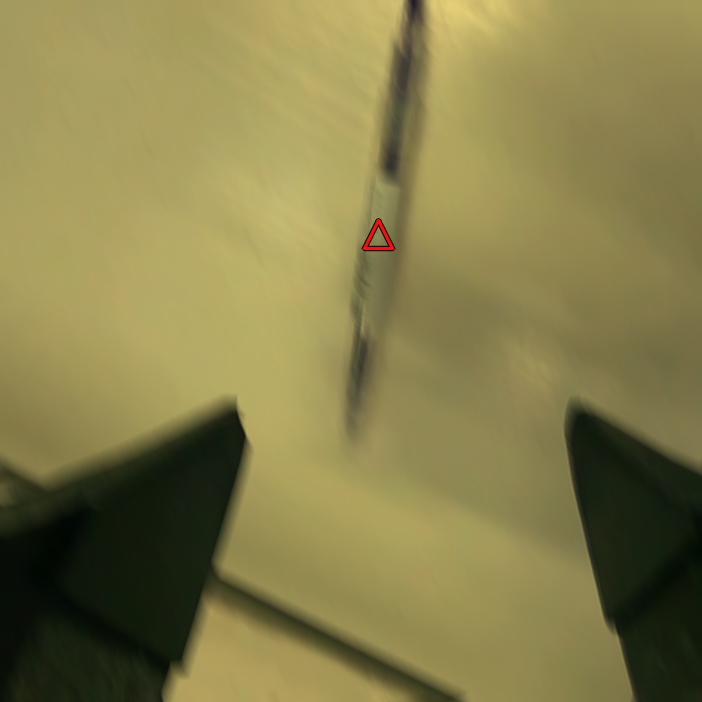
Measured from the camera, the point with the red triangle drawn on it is 17.3 centimeters away.
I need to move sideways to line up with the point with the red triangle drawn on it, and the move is 0.9 centimeters left.
